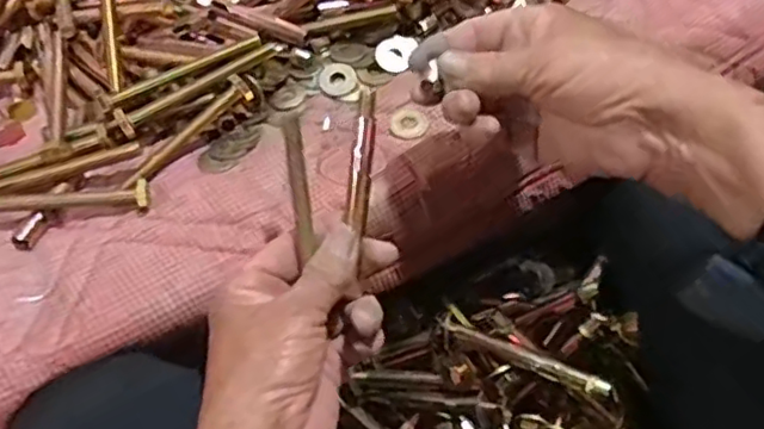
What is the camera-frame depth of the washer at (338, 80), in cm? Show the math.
Edge pixels: (317, 82), (359, 82)
Physical size parallel to the image plane ≈ 2.8 cm
Apparent size = 359 - 317 = 42 px
Focal length ≈ 720 px
Distance = focal length * physical size / apparent size = 720 * 2.8 / 42 = 48.0 cm
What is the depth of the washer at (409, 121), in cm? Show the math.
Edge pixels: (389, 123), (429, 123)
Physical size parallel to the image plane ≈ 2.5 cm
Apparent size = 429 - 389 = 40 px
Distance = focal length * physical size / apparent size = 720 * 2.5 / 40 = 45.0 cm
